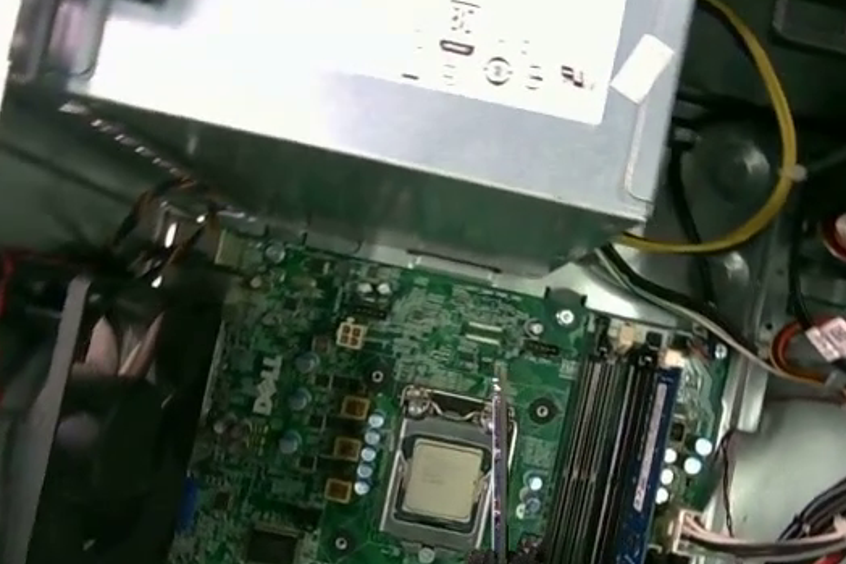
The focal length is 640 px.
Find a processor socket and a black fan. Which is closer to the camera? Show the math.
Processor socket: at (438, 492), depth: about 27.8 cm
Black fan: at (104, 357), depth: about 16.6 cm
Depths: 16.6 < 27.8
Answer: black fan
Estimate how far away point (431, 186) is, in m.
0.159
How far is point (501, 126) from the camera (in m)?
0.145
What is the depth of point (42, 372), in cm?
14.0
